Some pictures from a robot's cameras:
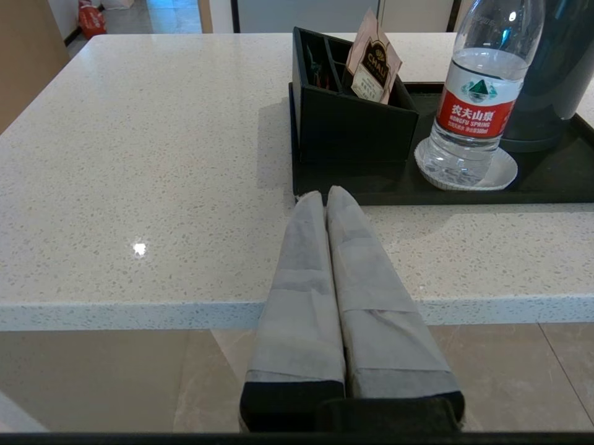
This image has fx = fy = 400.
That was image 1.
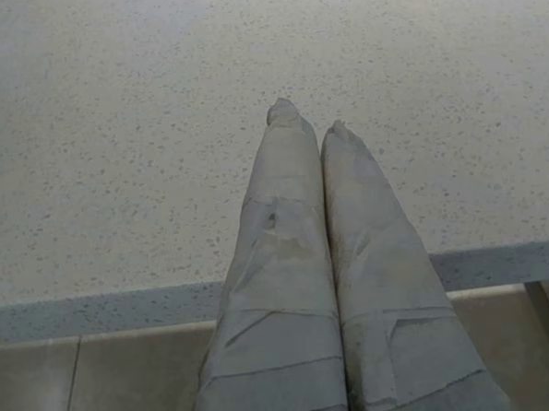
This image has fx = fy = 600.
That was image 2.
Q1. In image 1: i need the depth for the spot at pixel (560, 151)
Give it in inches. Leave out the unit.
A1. 18.4

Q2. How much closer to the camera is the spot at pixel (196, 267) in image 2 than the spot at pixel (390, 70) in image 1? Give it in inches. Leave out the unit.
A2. 4.5

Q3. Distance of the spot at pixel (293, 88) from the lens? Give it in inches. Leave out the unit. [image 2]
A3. 17.1

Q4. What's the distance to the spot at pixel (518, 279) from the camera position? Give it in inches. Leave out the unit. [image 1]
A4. 13.1

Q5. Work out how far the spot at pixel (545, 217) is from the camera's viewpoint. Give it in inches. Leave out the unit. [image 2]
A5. 13.2

